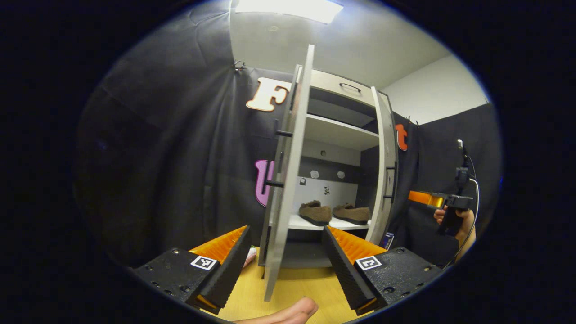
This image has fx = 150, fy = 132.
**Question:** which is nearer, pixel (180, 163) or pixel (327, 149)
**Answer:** pixel (180, 163)

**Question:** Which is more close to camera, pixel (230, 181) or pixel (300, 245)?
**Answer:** pixel (300, 245)

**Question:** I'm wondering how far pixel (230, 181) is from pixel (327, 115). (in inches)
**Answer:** 26.9

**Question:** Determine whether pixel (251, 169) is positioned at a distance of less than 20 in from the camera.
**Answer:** no

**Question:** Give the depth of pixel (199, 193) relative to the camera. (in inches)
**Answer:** 23.6

